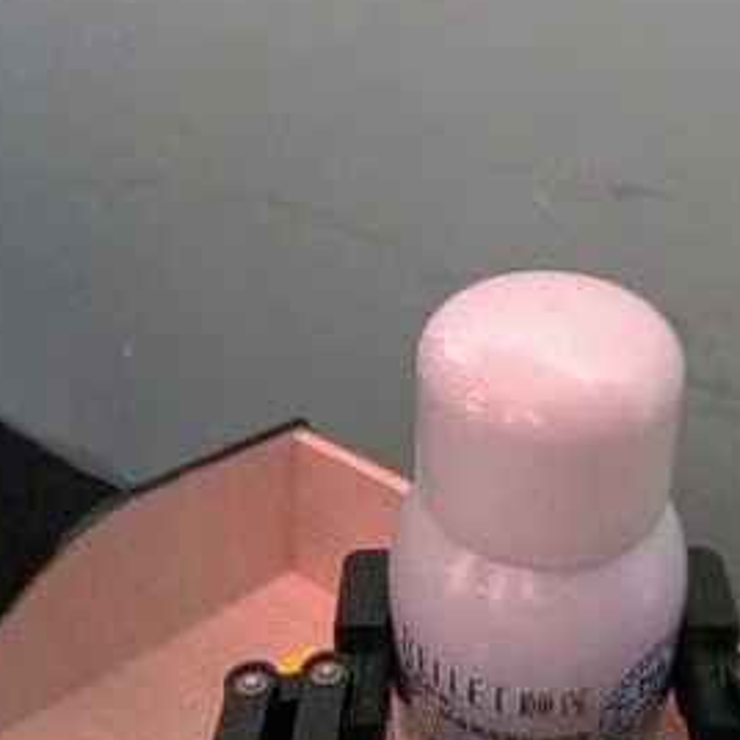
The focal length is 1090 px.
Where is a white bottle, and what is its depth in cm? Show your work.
Location: (539, 548)
Edges: (393, 550), (683, 550)
Size in the image = 683 - 393 = 290 px
Physical size ≈ 3.8 cm
Depth = focal length · physical size / size in the image = 1090 · 3.8 / 290 = 14.3 cm
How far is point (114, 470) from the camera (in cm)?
58.7
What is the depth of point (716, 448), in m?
0.363
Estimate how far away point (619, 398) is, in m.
0.125
